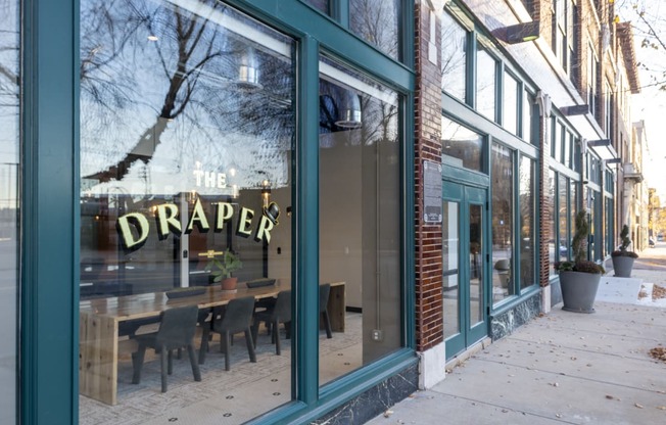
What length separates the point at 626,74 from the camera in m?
26.6

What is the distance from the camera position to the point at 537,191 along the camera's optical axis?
10148mm

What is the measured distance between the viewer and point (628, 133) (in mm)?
29531

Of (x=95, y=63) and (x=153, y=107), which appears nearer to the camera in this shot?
(x=95, y=63)

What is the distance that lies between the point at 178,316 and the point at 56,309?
8.37 feet

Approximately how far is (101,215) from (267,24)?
2048 mm

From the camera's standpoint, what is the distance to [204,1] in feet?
11.6

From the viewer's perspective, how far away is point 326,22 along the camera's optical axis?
4266 mm

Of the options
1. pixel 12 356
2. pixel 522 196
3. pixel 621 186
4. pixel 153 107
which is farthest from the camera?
pixel 621 186

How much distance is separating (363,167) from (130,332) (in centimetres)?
291

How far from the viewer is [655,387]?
5.57m

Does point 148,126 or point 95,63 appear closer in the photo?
point 95,63

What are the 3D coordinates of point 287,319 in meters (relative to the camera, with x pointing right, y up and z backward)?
(-0.37, -0.86, -4.26)

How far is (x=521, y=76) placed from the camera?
9.25 m

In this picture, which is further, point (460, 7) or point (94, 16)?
point (460, 7)

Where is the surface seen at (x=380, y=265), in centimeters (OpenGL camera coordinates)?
(50, -56, -559)

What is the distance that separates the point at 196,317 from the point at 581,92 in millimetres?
12888

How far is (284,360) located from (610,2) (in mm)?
5800

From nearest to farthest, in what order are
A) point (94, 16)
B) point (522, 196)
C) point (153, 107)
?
point (94, 16) → point (153, 107) → point (522, 196)

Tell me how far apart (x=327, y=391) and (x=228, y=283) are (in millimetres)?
2192

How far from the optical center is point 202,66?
4.95 meters

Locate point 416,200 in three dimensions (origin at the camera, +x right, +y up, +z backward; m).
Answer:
(0.86, 0.12, -5.45)

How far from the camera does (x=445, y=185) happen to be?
6.30 metres
